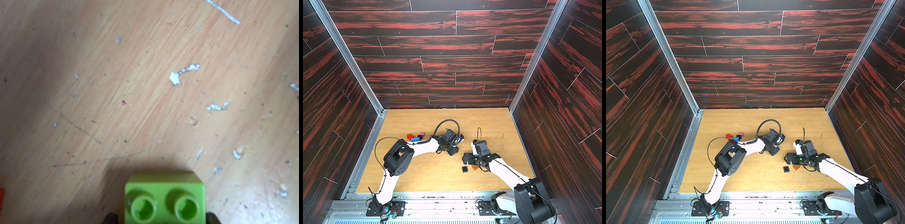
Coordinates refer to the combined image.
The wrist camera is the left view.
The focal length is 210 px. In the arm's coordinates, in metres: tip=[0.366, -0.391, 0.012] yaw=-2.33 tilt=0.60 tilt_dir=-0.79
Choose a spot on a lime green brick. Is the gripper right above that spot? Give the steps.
Lime green brick: at (164, 203)
Going straight down, the gripper lands at: (156, 222)
Gap right in the image ≈ 0.003 m
Gap up in the image ≈ 0.014 m
Image right, in the arm's axes = (cos(yaw), sin(yaw)) = (cos(-2.33), sin(-2.33)) = (-0.688, -0.725)
Image up, in the arm's axes = (-sin(yaw), cos(yaw)) = (0.725, -0.688)
Move = gap right × image right + gap up × image up = 0.003 × (-0.688, -0.725) + 0.014 × (0.725, -0.688) = (0.008, -0.012) m
New position = tip + move = (0.366, -0.391) + (0.008, -0.012) = (0.374, -0.403) m
Length of the move = √(0.008² + (-0.012)²) = 0.014 m
Lined up (within 0.02 m)? 0.014 < 0.02, so yes
